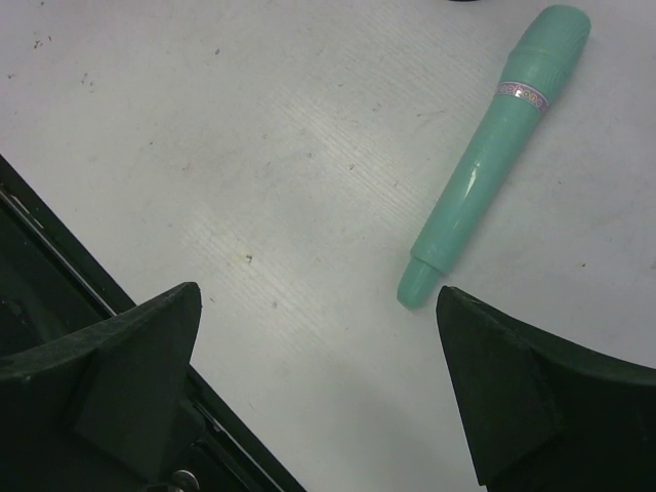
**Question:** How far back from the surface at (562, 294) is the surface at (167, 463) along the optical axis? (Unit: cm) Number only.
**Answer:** 5.1

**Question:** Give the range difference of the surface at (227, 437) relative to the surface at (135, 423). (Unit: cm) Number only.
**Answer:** 25.0

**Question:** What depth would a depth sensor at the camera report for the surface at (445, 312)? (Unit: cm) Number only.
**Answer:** 13.9

